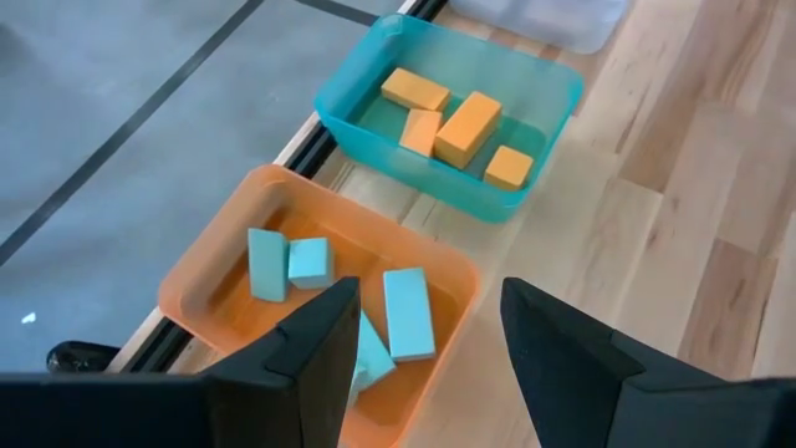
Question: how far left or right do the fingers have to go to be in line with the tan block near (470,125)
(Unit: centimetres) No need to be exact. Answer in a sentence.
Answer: I need to move sideways to line up with the tan block near (470,125), and the move is 5 cm right.

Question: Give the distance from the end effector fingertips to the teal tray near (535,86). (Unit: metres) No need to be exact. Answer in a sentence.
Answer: Distance from the claw tips to the teal tray near (535,86) is estimated at 0.30 m.

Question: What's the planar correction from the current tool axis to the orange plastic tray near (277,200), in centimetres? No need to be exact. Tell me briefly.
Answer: The gripper should go 11 cm left and 4 cm down.

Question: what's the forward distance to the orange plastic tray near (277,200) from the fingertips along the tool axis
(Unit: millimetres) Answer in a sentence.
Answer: The gripper's remaining advance to be level with the orange plastic tray near (277,200) is 221 mm.

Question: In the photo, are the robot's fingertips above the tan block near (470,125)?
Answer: No.

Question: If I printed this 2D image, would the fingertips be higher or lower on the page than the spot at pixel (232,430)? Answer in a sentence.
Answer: The fingertips are higher in the 2D image.

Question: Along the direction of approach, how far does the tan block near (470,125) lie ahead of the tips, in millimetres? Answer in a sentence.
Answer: Only counting the approach direction, the tan block near (470,125) is forward of the fingertip plane by 251 mm.

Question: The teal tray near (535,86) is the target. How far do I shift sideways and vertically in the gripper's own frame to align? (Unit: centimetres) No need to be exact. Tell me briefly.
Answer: Move 10 cm right and 5 cm up.

